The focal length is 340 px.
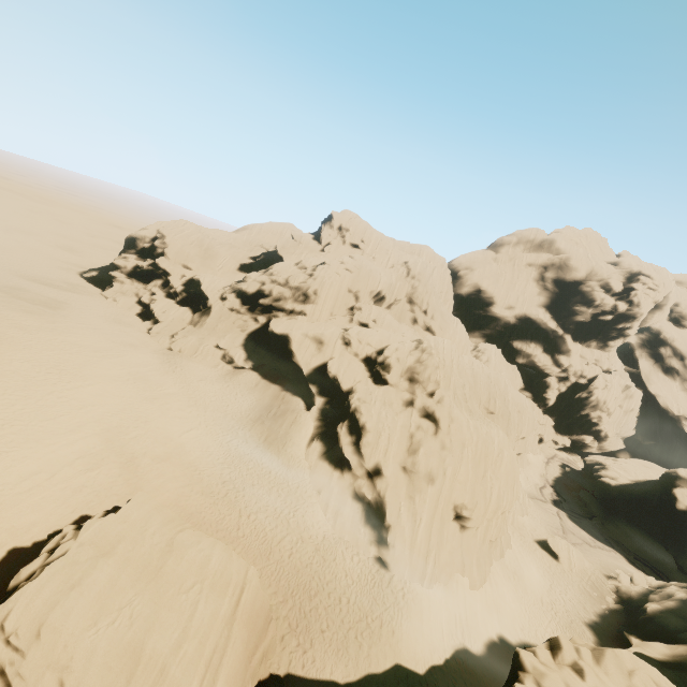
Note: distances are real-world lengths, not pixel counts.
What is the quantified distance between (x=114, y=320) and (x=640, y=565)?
71577 mm

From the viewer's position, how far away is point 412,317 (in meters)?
55.3

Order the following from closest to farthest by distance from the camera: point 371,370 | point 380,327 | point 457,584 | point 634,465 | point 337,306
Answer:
point 457,584 < point 371,370 < point 380,327 < point 337,306 < point 634,465

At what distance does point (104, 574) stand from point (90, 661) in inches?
93.5

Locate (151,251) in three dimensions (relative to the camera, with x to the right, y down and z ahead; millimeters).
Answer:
(-33922, -16248, 60812)

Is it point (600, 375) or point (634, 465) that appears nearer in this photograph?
point (634, 465)

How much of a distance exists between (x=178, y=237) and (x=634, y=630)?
73718 mm

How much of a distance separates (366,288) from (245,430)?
2780cm

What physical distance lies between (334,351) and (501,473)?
69.9ft

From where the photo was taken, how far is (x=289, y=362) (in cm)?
4231

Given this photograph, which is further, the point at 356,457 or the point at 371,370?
the point at 371,370

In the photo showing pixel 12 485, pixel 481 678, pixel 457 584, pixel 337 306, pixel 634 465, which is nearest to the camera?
pixel 12 485

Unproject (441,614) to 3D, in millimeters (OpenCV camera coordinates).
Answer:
(6335, 17483, 22156)

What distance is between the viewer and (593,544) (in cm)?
4009

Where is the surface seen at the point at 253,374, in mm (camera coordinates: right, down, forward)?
(-11302, 3858, 43312)

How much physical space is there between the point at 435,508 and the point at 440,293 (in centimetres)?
4981

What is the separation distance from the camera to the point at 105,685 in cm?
1018

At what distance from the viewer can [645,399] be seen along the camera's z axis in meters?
71.4

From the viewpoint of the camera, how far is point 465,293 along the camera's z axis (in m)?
71.8

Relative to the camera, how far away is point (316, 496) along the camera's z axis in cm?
2709

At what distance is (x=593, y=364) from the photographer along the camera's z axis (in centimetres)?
6531

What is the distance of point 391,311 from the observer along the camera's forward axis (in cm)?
5297

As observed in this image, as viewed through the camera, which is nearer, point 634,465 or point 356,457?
point 356,457
